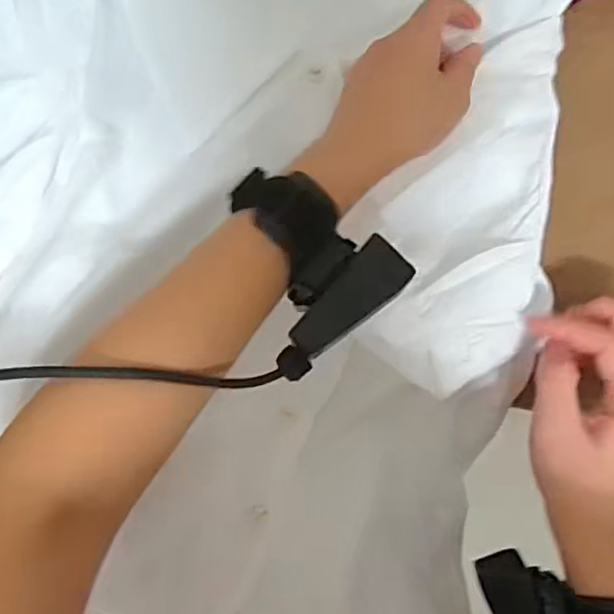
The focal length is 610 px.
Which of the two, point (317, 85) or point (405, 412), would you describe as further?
point (405, 412)

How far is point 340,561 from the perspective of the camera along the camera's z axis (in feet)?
1.284

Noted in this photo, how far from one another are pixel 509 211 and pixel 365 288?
0.124 meters

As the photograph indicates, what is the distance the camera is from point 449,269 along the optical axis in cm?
38.3

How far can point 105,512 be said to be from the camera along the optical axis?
0.836ft

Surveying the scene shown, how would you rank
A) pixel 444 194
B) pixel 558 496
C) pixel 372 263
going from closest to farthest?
pixel 372 263, pixel 558 496, pixel 444 194

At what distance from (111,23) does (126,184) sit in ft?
0.343

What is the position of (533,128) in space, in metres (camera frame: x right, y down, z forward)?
(0.137, -0.110, 0.394)

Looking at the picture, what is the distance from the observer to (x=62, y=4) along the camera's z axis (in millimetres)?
374

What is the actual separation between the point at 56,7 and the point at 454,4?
0.806ft

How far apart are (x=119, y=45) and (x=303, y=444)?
283 mm

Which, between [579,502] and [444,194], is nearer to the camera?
[579,502]

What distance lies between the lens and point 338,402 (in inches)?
16.07

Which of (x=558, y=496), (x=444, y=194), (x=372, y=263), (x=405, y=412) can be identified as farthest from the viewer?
(x=405, y=412)

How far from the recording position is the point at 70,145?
14.74 inches

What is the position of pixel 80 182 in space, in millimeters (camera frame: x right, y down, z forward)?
(-145, -79, 374)

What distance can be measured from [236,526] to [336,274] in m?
0.167

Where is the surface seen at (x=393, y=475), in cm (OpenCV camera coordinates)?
(5.5, 11.3, 42.4)

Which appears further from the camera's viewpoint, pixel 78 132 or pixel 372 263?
pixel 78 132

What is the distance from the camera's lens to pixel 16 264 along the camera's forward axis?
1.177 feet

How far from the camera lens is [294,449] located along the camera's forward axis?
0.392 metres

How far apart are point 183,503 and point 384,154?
0.232 metres

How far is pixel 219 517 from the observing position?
14.39 inches
